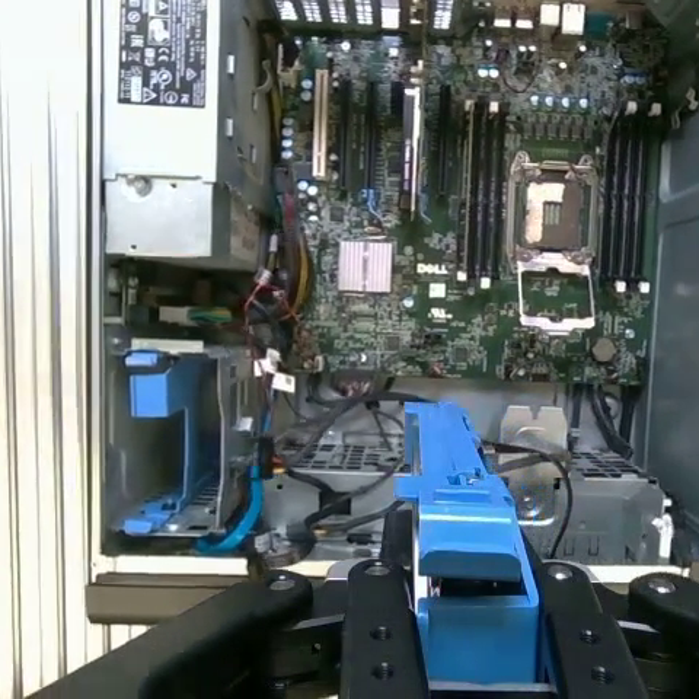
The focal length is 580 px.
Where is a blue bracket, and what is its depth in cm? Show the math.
Position in the image: (478, 634)
Opposite edges: (417, 552), (520, 534)
Apparent size = sqrt((520 - 417)**2 + (552 - 534)**2) = 105 px
Physical size ~ 2.1 cm
Distance from the camera = focal length * physical size / apparent size = 580 * 2.1 / 105 = 11.6 cm
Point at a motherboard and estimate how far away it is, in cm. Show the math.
Position in the image: (465, 175)
Opposite edges: (462, 376), (471, 31)
Apparent size = sqrt((471 - 462)**2 + (376 - 31)**2) = 345 px
Physical size ~ 29.3 cm
Distance from the camera = focal length * physical size / apparent size = 580 * 29.3 / 345 = 49.3 cm
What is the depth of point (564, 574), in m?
0.114
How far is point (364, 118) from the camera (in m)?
0.487
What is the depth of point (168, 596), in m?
0.353
